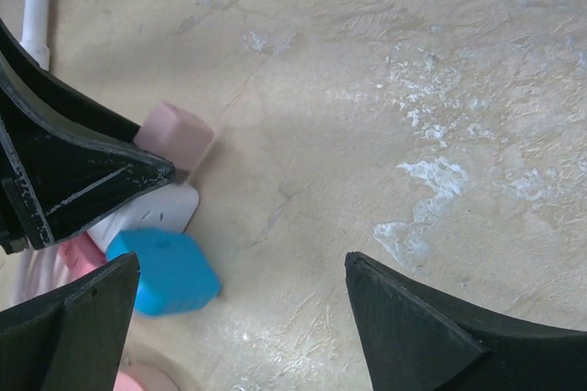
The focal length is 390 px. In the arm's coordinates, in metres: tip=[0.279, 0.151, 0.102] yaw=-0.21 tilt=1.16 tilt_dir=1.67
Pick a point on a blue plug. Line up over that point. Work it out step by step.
Blue plug: pixel (168, 272)
Where the gripper would land: (332, 260)
Error right in the picture ≈ -0.078 m
Error up in the picture ≈ -0.006 m
Picture right, in the arm's axes = (cos(yaw), sin(yaw)) = (cos(-0.21), sin(-0.21)) = (0.978, -0.208)
Picture up, in the arm's axes = (-sin(yaw), cos(yaw)) = (0.208, 0.978)
Move = error right × picture right + error up × picture up = -0.078 × (0.978, -0.208) + (-0.006) × (0.208, 0.978) = (-0.078, 0.010) m
Goal = tip + move = (0.279, 0.151) + (-0.078, 0.010) = (0.201, 0.161) m
Length of the move = √((-0.078)² + 0.010²) = 0.079 m
Already lined up (within 0.02 m)? 0.079 ≥ 0.02, so no
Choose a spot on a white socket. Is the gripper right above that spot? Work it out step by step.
White socket: pixel (153, 212)
Where the gripper would land: (332, 260)
Error right in the picture ≈ -0.099 m
Error up in the picture ≈ 0.032 m
Picture right, in the arm's axes = (cos(yaw), sin(yaw)) = (cos(-0.21), sin(-0.21)) = (0.978, -0.208)
Picture up, in the arm's axes = (-sin(yaw), cos(yaw)) = (0.208, 0.978)
Move = error right × picture right + error up × picture up = -0.099 × (0.978, -0.208) + 0.032 × (0.208, 0.978) = (-0.090, 0.052) m
Goal = tip + move = (0.279, 0.151) + (-0.090, 0.052) = (0.189, 0.203) m
Length of the move = √((-0.090)² + 0.052²) = 0.104 m
Lined up (within 0.02 m)? 0.104 ≥ 0.02, so no
